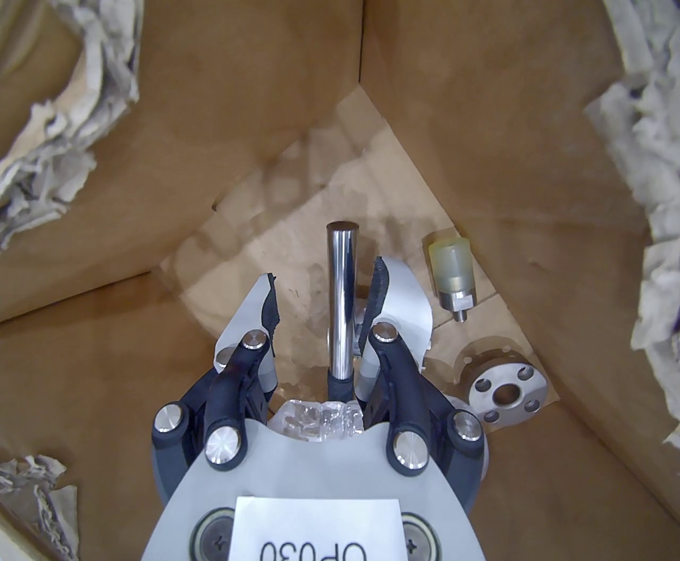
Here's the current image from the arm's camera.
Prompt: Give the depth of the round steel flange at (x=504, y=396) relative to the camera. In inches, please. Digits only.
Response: 7.3

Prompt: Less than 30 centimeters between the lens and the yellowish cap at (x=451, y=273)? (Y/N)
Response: Y

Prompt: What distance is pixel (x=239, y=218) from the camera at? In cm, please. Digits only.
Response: 20.2

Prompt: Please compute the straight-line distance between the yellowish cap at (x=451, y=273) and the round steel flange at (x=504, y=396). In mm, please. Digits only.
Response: 109

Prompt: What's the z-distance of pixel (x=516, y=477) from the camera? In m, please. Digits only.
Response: 0.173

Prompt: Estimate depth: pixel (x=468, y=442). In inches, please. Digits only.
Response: 3.1

